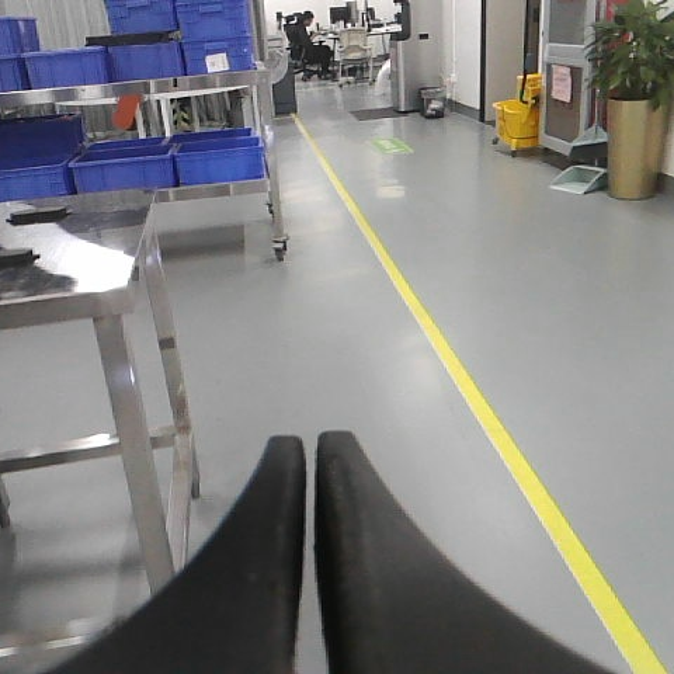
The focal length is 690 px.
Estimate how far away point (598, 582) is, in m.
1.36
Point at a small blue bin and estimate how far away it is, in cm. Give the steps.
Location: (228, 160)
Edges: (177, 165), (262, 156)
Apparent size = √((262 − 177)² + (165 − 156)²) = 85 px
Physical size ≈ 39.7 cm
Depth = focal length × physical size / apparent size = 690 × 39.7 / 85 = 322.3 cm
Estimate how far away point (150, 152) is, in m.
3.41
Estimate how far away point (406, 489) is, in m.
1.66
